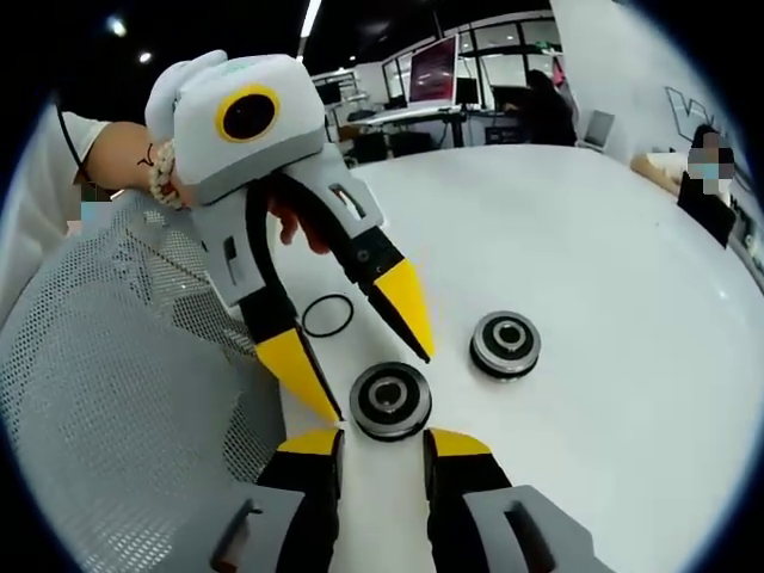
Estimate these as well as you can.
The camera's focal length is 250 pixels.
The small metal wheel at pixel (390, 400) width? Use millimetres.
40 millimetres

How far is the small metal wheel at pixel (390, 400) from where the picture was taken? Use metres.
0.119 metres

